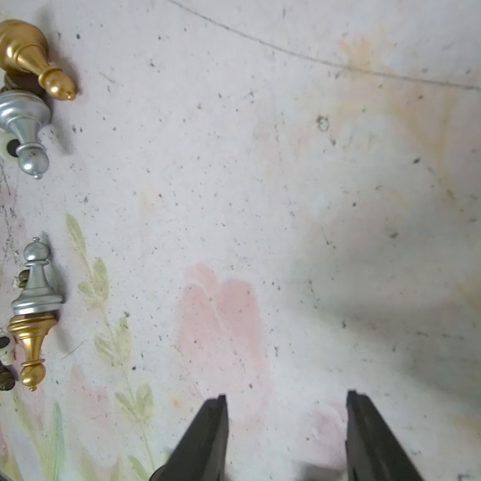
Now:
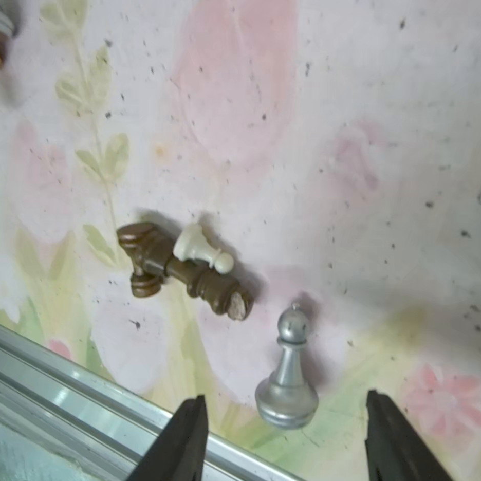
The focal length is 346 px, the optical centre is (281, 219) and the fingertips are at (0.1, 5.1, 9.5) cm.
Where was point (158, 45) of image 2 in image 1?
[161, 319]
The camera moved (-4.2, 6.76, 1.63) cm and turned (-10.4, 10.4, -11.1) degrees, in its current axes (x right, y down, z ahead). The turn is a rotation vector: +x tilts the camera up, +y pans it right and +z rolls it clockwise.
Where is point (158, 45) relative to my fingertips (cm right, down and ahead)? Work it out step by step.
Same point in image 1: (161, 319)
Lens distortion: small, but non-square pixels can throw off triangulation
Depth by eye ≈ 14.2 cm
Right of the camera ≈ -5.1 cm
Down from the camera ≈ -6.7 cm
Offset = (right, down, depth) - fingertips = (-5.1, -6.7, 14.2) - (0.1, 5.1, 9.5) = (-5.2, -11.8, 4.7) cm
Between the fingers? no
